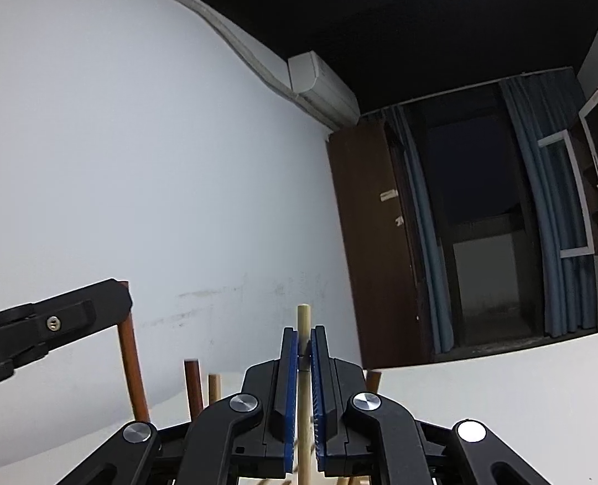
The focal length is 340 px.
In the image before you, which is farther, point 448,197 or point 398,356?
point 448,197

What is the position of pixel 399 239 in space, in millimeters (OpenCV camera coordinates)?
(671, -24, 2205)

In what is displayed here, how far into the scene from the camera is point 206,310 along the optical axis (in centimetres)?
114.0

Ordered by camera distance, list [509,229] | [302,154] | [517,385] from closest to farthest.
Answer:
[517,385], [302,154], [509,229]

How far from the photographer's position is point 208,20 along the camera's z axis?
4.732 feet

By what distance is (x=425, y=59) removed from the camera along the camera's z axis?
2471mm

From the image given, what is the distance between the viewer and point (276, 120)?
74.91 inches

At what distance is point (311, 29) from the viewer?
212.7 cm

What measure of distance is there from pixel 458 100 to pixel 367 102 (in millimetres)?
926

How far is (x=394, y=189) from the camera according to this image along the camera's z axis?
2218 mm

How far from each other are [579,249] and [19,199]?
332.6 centimetres

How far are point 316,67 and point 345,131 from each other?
0.542m

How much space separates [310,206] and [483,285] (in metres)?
2.062

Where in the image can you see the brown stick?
(134, 364)

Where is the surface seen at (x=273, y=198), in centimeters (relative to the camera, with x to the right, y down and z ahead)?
(-13.0, -22.1, 169.3)

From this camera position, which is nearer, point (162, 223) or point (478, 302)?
point (162, 223)

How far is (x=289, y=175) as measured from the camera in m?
1.891

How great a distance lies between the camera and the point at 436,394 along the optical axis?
0.592m
